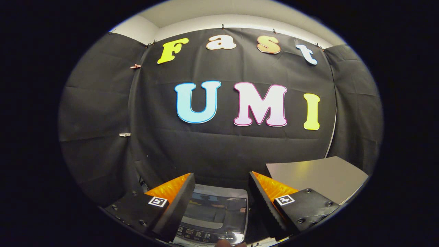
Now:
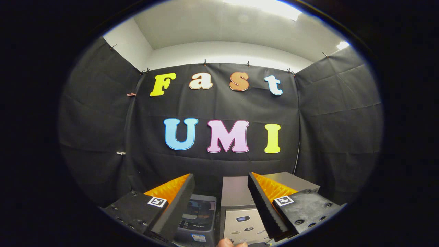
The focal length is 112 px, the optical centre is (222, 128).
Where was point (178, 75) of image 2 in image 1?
[191, 39]
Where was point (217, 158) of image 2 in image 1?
[246, 133]
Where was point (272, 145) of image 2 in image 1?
[312, 120]
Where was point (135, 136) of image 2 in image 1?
[141, 111]
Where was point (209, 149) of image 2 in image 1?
[237, 121]
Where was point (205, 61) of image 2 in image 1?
[223, 25]
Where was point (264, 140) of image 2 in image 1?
[304, 113]
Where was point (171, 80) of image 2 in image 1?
[183, 44]
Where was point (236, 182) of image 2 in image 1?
[291, 173]
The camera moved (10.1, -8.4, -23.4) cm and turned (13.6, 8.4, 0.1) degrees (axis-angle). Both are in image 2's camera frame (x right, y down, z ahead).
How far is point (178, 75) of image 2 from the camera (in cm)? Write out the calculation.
Same point in image 1: (191, 39)
Lens distortion: too large to triangulate
Depth by eye ≈ 108.3 cm
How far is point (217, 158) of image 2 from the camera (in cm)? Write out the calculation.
Same point in image 1: (246, 133)
Lens distortion: too large to triangulate
Depth by eye ≈ 91.9 cm
